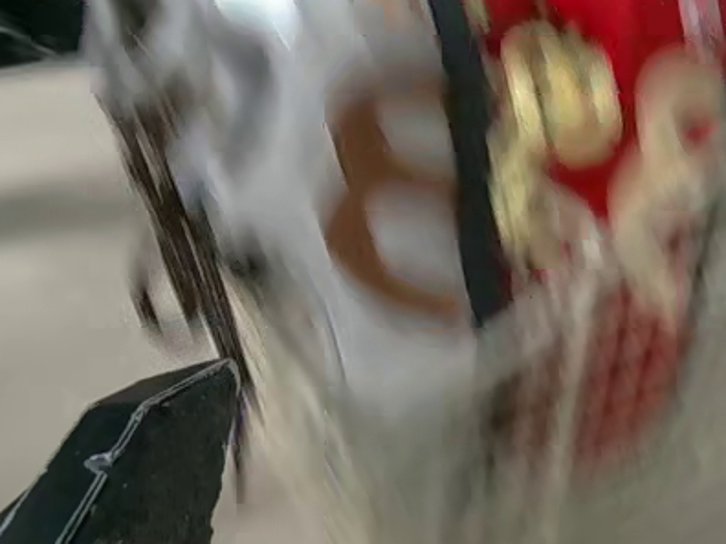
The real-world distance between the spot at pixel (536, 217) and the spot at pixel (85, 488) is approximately 12.9 cm.
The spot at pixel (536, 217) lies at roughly 17.2 cm from the camera.
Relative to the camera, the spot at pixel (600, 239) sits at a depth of 16.9 cm.
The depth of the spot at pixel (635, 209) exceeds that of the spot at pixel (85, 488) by 10.2 cm.
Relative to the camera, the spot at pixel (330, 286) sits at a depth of 16.6 cm.
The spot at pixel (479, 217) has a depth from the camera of 17.2 cm.
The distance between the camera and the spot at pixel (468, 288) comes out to 17.2 cm.
